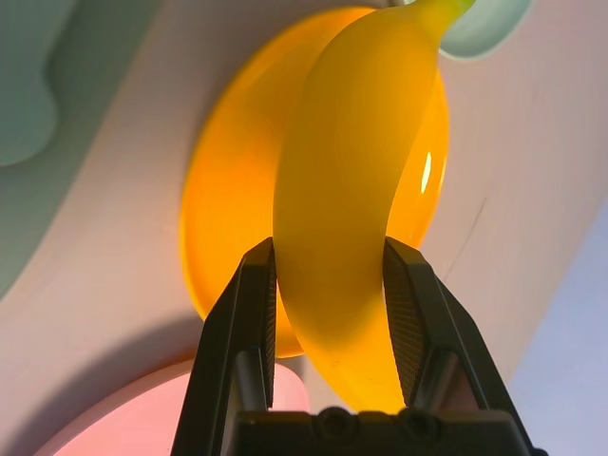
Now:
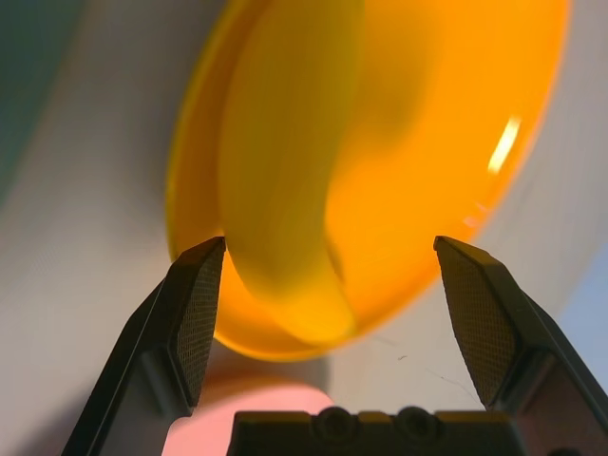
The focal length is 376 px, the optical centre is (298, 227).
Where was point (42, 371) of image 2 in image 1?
[67, 343]
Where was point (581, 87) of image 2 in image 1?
[522, 121]
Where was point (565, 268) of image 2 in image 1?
[531, 282]
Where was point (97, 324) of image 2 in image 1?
[110, 307]
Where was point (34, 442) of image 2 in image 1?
[57, 403]
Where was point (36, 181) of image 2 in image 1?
[74, 195]
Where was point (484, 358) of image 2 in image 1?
on the gripper
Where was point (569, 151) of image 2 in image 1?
[518, 175]
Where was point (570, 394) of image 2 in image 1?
on the gripper
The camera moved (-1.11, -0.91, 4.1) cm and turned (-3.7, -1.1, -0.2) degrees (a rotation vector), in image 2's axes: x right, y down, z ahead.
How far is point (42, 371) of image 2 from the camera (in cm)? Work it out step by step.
In image 1: (67, 343)
Lens distortion: small
Without the rotation = (67, 343) rotated by (3.7, 1.1, 0.2) degrees = (80, 315)
Disparity in y = 315 − 371 = -56 px
Pixels from centre = 315 − 227 = 88 px
Depth = (focal length × move down − pixels from centre × move ahead) ÷ disparity = (376 × (-0.91) − 88 × 4.1) ÷ (-56) = (-342.16 − 360.8) ÷ (-56) = -702.96 ÷ (-56) = 12.6 cm
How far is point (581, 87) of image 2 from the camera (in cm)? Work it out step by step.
In image 1: (522, 121)
Lens distortion: small
Without the rotation = (522, 121) rotated by (3.7, 1.1, 0.2) degrees = (537, 94)
Disparity in x = 537 − 581 = -44 px
Pixels from centre = 537 − 298 = 239 px
Depth = (focal length × move right − pixels from centre × move ahead) ÷ disparity = (376 × (-1.11) − 239 × 4.1) ÷ (-44) = (-417.36 − 979.9) ÷ (-44) = -1397.26 ÷ (-44) = 31.8 cm
